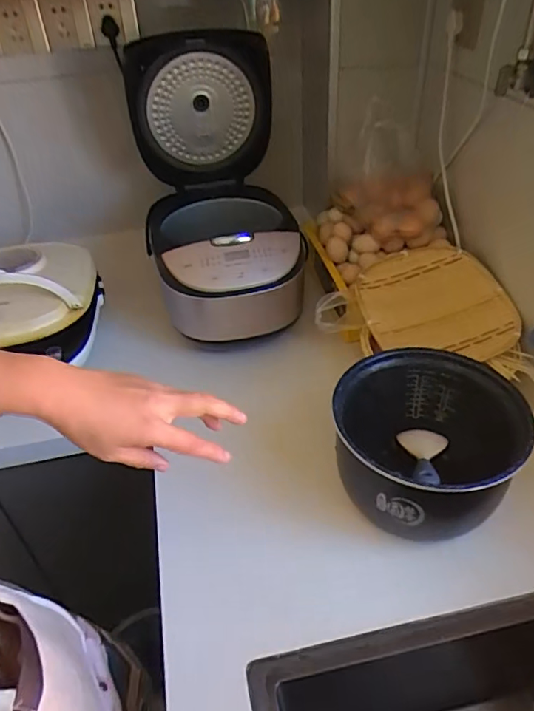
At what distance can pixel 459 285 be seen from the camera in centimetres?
87.2

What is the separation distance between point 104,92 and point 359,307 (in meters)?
0.684

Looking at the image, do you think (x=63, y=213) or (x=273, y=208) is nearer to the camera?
(x=273, y=208)

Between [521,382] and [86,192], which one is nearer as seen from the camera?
[521,382]

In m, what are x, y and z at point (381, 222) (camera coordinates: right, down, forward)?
(0.207, -0.242, 0.947)

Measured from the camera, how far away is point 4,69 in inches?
40.08

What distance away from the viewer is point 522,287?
100.3cm

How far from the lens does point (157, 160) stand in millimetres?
1039

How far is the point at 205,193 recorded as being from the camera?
3.467ft

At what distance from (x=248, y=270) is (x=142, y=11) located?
722 millimetres

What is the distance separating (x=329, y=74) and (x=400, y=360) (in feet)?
2.135

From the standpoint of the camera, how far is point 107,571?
1.070 m

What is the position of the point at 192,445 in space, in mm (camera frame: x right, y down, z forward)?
(-64, 77, 449)

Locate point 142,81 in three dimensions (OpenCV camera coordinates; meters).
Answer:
(-0.222, -0.488, 0.925)

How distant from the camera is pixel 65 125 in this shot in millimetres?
1115

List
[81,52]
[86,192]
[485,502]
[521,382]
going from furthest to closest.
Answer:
[86,192] → [81,52] → [521,382] → [485,502]

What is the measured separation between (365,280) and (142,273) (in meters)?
0.566

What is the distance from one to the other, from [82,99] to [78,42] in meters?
0.107

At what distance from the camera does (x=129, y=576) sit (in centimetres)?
108.0

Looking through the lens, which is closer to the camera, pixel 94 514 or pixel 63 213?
pixel 94 514

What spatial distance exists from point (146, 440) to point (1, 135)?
986 millimetres

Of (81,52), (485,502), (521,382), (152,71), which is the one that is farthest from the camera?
(81,52)

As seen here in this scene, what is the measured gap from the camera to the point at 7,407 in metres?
0.409
